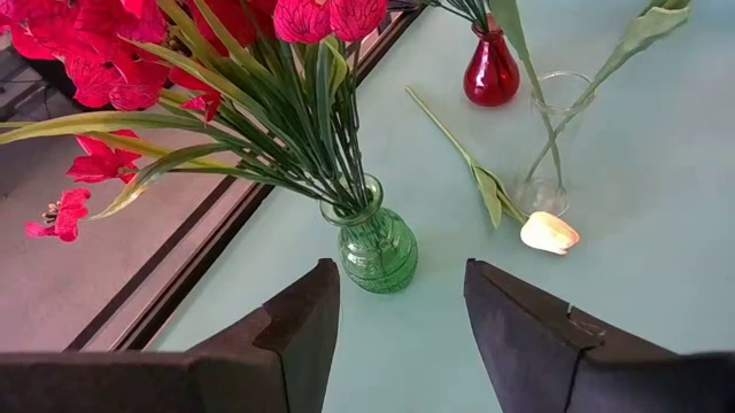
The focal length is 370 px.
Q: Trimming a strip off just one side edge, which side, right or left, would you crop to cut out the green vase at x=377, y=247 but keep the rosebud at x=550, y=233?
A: left
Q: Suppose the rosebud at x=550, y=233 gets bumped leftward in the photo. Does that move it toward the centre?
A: yes
